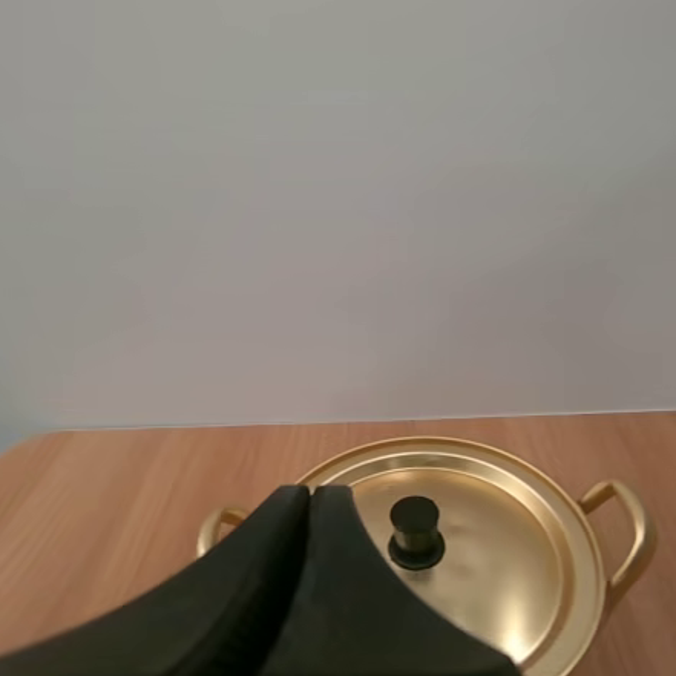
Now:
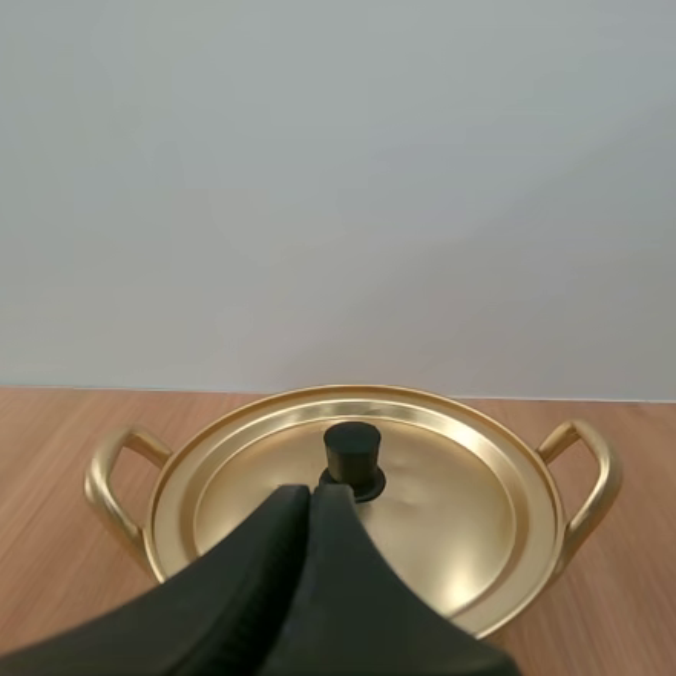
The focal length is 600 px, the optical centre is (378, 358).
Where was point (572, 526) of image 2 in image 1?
[613, 583]
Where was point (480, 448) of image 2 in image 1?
[529, 500]
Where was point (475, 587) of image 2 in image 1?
[529, 643]
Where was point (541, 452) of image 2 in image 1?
[584, 504]
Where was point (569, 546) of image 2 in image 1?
[612, 599]
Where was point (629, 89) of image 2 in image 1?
[660, 129]
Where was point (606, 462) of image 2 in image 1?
[641, 525]
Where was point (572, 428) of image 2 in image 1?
[610, 486]
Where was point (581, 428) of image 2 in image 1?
[618, 487]
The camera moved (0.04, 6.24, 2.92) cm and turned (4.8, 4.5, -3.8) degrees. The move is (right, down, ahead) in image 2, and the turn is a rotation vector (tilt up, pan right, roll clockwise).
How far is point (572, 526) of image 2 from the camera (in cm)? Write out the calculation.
Same point in image 1: (613, 583)
Lens distortion: small
With the camera's turn undone = (613, 583) rotated by (-4.8, -4.5, 3.8) degrees = (551, 649)
Shift in y = 649 - 526 = 123 px
Pixels from centre = 649 - 358 = 291 px
Depth = (focal length * move down - pixels from centre * move ahead) / shift = (600 * 6.24 - 291 * 2.92) / 123 = (3744 - 849.72) / 123 = 2894.28 / 123 = 23.5 cm
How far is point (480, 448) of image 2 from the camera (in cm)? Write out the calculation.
Same point in image 1: (529, 500)
Lens distortion: small
With the camera's turn undone = (529, 500) rotated by (-4.8, -4.5, 3.8) degrees = (471, 560)
Shift in y = 560 - 448 = 112 px
Pixels from centre = 560 - 358 = 202 px
Depth = (focal length * move down - pixels from centre * move ahead) / shift = (600 * 6.24 - 202 * 2.92) / 112 = (3744 - 589.84) / 112 = 3154.16 / 112 = 28.2 cm
